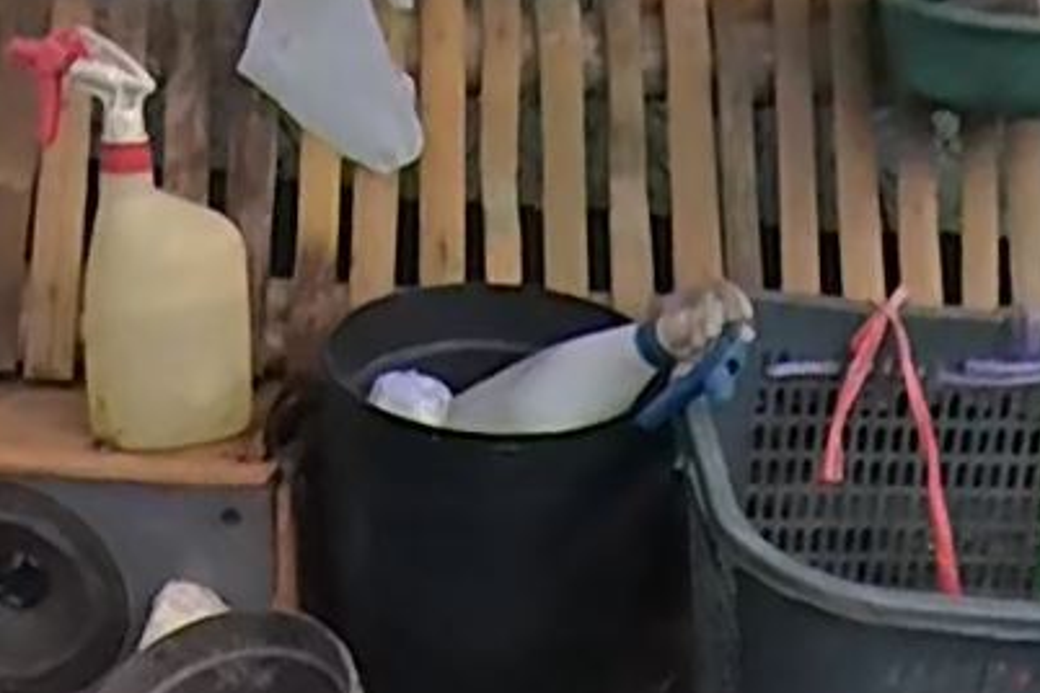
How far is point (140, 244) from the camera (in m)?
0.941
